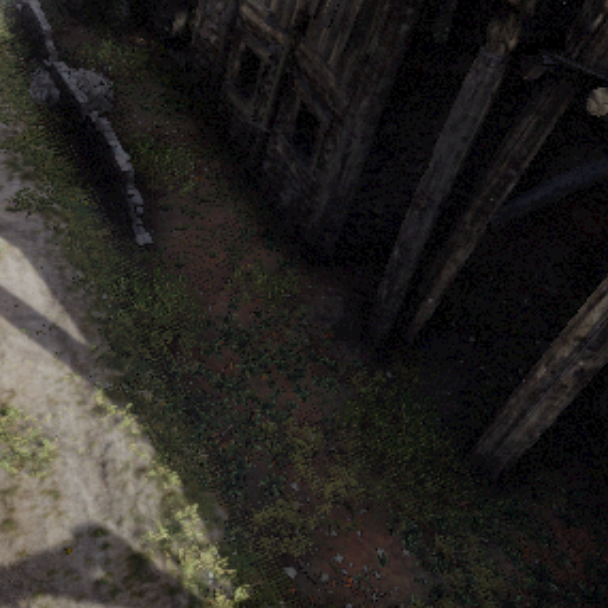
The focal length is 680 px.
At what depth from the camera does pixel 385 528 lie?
362 inches

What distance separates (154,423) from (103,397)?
777 millimetres

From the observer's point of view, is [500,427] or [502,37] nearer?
[502,37]

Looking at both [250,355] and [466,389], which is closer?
[250,355]

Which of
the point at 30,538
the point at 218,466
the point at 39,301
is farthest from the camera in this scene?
the point at 39,301

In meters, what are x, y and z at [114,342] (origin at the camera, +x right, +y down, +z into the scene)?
(-2.77, 0.54, 9.53)

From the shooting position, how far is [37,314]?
31.2 feet

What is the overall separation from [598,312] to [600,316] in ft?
0.17

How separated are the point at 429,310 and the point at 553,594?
4023 mm

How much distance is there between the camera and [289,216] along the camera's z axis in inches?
517

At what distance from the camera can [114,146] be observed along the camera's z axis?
11.9m

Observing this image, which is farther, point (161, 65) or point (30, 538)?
point (161, 65)

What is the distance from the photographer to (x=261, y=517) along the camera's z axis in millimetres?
8585

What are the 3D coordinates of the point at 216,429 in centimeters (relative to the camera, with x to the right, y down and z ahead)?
(-125, 168, 930)

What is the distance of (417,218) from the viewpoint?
1022 centimetres

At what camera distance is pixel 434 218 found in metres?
10.2

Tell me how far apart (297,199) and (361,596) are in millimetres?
6985

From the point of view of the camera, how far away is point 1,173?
1152cm

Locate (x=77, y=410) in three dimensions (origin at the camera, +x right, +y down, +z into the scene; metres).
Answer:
(-3.01, 1.40, 8.68)

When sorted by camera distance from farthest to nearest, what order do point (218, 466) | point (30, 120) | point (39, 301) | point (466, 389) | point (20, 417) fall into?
1. point (30, 120)
2. point (466, 389)
3. point (39, 301)
4. point (218, 466)
5. point (20, 417)

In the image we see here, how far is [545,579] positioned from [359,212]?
20.8 feet

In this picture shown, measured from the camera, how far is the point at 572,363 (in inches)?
354

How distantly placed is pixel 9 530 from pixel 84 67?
38.6 ft
